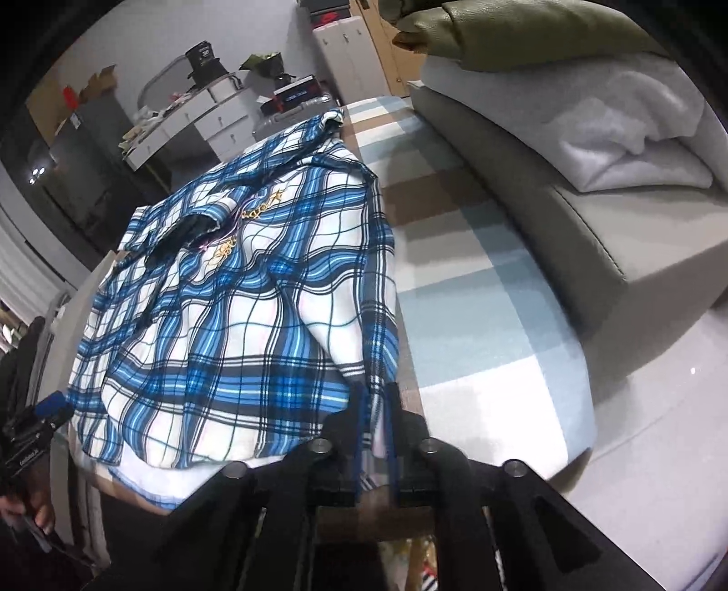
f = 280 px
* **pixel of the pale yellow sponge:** no pale yellow sponge visible
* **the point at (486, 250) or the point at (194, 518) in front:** the point at (194, 518)
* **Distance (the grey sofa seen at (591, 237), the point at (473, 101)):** 14 centimeters
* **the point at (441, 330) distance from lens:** 14 centimeters
